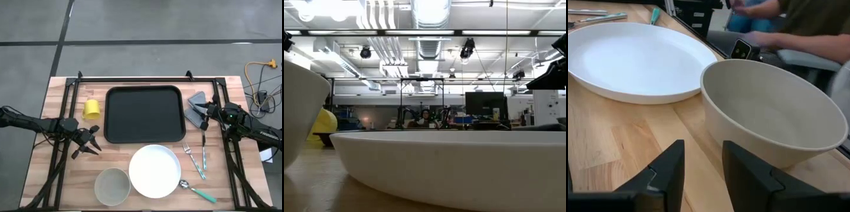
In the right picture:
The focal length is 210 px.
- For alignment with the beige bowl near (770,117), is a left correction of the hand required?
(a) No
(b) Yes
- (a)
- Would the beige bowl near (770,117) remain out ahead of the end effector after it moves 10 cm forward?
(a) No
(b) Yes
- (b)
